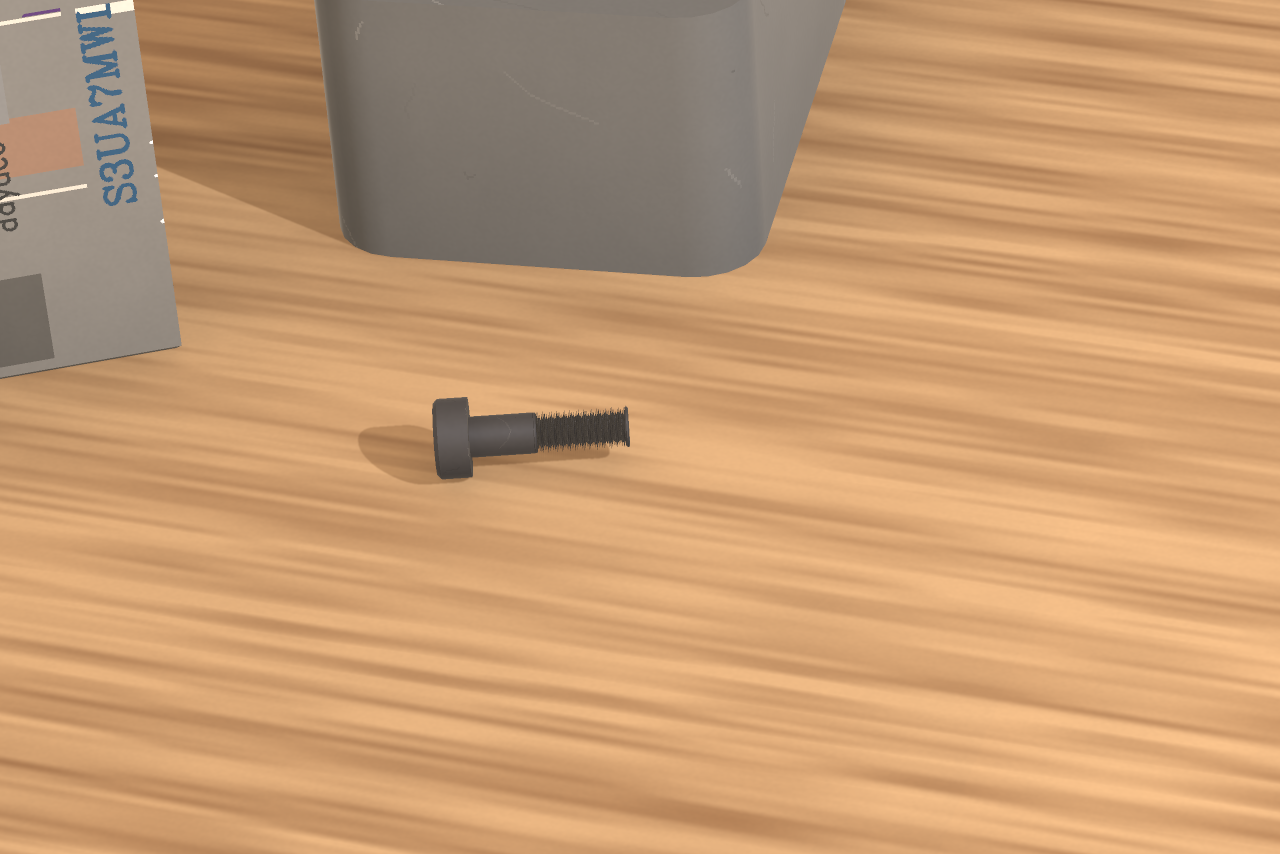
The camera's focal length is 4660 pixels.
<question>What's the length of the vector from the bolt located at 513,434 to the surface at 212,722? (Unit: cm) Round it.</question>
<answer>~7cm</answer>
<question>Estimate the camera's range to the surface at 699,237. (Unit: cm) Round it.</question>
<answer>Approximately 69cm.</answer>
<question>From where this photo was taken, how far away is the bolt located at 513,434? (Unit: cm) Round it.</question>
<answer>The depth is 65cm.</answer>
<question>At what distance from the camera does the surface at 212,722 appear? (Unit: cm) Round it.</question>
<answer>Somewhere near 62cm.</answer>
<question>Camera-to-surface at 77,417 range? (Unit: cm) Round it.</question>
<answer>The surface at 77,417 sits about 68cm away.</answer>
